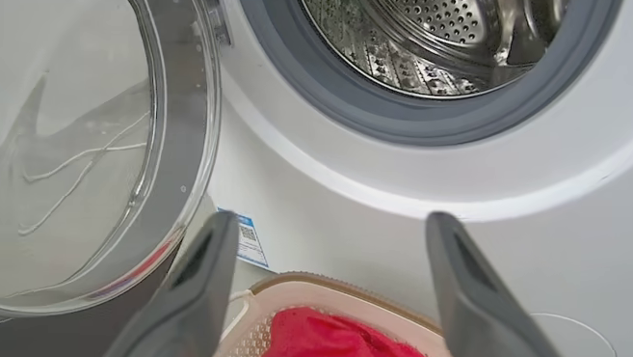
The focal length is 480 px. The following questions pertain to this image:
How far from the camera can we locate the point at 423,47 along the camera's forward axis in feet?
2.633

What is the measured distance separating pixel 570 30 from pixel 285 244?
453 mm

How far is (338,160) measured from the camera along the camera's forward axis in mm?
547

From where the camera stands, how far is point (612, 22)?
0.333 m

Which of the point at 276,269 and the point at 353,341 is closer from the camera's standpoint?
the point at 353,341

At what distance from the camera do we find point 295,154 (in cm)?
56.8

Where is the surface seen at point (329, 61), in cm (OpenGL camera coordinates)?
(1.4, 13.2, -54.0)

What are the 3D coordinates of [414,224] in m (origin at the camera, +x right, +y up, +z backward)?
(0.106, -0.049, -0.515)

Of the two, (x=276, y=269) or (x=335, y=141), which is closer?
(x=335, y=141)

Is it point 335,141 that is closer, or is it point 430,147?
point 430,147

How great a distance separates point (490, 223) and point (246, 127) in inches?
11.71

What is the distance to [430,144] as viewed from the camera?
1.543 ft

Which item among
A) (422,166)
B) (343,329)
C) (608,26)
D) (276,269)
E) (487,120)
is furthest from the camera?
(276,269)

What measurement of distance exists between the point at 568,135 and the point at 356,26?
45.1cm

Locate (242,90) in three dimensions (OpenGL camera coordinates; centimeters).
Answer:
(-8.8, 10.4, -56.2)

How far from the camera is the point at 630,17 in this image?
1.060 ft

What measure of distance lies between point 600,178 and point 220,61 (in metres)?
0.407

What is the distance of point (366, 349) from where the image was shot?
0.521 meters

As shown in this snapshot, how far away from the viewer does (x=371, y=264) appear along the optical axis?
23.78 inches

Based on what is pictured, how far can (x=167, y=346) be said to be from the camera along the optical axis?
0.074m

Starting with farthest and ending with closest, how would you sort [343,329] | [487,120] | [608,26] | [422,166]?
[343,329]
[422,166]
[487,120]
[608,26]

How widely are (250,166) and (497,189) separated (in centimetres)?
30.5

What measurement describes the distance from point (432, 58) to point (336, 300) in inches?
17.54
